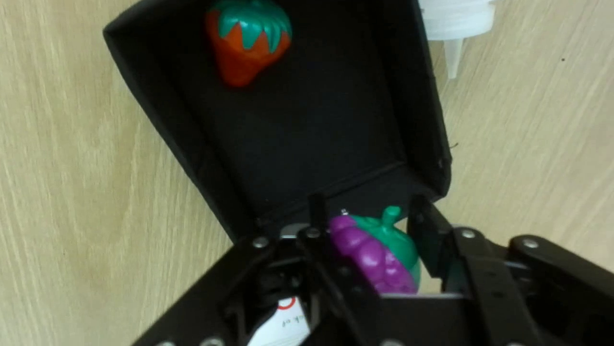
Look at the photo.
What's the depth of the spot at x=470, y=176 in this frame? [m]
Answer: It's roughly 0.31 meters from the lens.
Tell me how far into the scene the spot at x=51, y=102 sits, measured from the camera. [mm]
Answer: 213 millimeters, roughly.
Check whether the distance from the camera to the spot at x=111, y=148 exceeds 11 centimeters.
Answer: Yes.
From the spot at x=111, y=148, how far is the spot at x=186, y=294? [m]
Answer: approx 0.18 meters
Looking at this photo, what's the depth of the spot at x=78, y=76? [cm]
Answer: Close to 21 centimeters.
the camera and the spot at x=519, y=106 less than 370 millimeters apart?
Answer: Yes.
